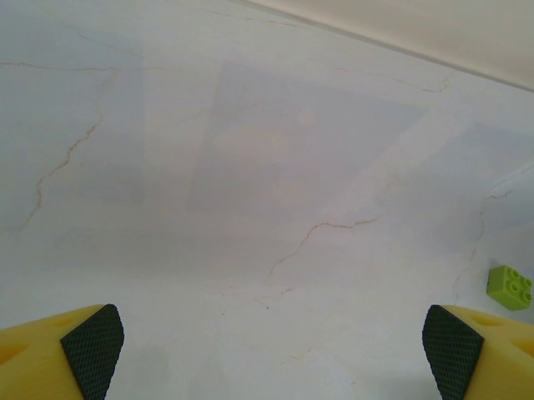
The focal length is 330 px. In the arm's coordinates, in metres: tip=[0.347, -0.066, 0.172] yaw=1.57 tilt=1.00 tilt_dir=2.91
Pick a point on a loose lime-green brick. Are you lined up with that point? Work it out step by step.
Loose lime-green brick: pixel (511, 287)
Spot straight below the gripper: (196, 358)
Offset right in the picture ≈ 0.290 m
Offset up in the picture ≈ 0.065 m
Picture right, in the arm's axes = (cos(yaw), sin(yaw)) = (cos(1.57), sin(1.57)) = (0.001, 1.000)
Picture up, in the arm's axes = (-sin(yaw), cos(yaw)) = (-1.000, 0.001)
Move = offset right × picture right + offset up × picture up = 0.290 × (0.001, 1.000) + 0.065 × (-1.000, 0.001) = (-0.065, 0.290) m
Target = tip + move = (0.347, -0.066) + (-0.065, 0.290) = (0.282, 0.224) m
Length of the move = √((-0.065)² + 0.290²) = 0.297 m
Lined up (within 0.02 m)? 0.297 ≥ 0.02, so no
